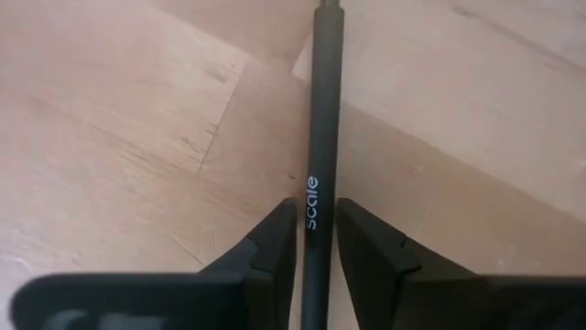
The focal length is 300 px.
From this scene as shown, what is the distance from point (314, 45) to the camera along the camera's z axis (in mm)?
95

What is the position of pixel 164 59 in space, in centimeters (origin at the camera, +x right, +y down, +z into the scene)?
(-4.3, -3.5, 9.8)

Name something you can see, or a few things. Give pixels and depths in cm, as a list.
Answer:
- barrel (311,203): 9.4 cm
- black pen (320,137): 9.2 cm

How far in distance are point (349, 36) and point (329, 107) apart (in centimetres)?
2.6

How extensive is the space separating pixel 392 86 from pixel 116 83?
92 millimetres

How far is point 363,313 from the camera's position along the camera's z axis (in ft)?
0.274

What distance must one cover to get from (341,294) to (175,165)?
0.241 feet

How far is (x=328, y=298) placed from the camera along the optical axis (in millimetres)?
101

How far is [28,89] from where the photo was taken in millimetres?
98

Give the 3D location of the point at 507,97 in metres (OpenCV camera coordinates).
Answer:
(0.073, -0.022, 0.100)

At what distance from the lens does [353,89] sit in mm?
99

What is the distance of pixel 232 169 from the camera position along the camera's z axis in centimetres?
10.2

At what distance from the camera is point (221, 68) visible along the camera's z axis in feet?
0.322

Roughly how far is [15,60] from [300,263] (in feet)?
0.384

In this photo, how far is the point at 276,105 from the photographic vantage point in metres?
0.100
